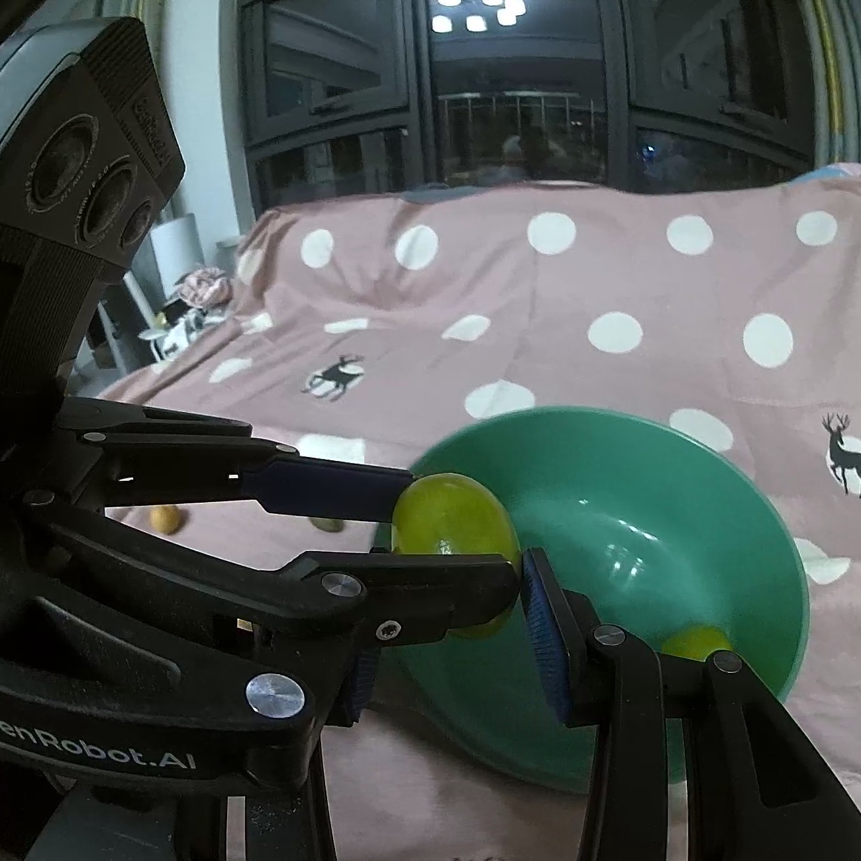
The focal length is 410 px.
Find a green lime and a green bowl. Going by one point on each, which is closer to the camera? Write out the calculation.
Green lime: at (446, 512), depth ≈ 11.8 cm
Green bowl: at (645, 521), depth ≈ 24.7 cm
Compare the depths: 11.8 < 24.7
Closer to the camera: green lime
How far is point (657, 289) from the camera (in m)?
0.460
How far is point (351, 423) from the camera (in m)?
0.393
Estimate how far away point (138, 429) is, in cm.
9.8
